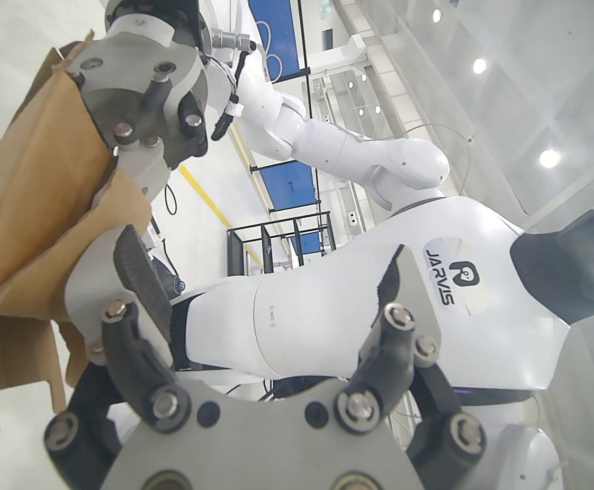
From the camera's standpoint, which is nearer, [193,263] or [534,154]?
[193,263]

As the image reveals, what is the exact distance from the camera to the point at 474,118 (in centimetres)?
392.1

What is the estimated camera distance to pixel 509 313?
32.3cm

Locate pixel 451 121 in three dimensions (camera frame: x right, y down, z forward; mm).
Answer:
(2506, -2009, 4220)

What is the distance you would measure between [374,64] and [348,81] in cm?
58.5

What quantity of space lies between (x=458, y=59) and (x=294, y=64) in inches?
106.93

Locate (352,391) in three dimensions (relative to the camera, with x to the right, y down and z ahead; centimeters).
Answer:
(1.4, 3.6, 6.5)

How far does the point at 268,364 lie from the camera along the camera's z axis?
0.481 metres

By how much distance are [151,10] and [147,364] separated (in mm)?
197

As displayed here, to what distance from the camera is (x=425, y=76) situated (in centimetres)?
436.8

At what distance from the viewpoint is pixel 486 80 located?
3.535m

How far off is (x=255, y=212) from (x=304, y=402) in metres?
4.120

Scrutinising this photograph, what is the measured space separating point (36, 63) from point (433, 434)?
0.477m

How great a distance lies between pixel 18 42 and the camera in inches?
8.58

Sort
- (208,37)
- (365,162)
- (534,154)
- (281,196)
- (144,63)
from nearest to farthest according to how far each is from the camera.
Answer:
(144,63), (208,37), (365,162), (534,154), (281,196)

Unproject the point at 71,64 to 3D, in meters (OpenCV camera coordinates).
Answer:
(-0.111, -0.090, 0.104)

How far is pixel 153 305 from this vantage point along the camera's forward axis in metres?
0.089

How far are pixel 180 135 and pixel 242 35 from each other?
0.116 metres

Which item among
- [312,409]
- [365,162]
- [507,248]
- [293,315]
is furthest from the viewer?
[365,162]

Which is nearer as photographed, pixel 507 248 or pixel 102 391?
pixel 102 391

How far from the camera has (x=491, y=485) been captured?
298 mm

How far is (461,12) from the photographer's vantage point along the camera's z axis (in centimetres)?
344.8

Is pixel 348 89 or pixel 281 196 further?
pixel 348 89
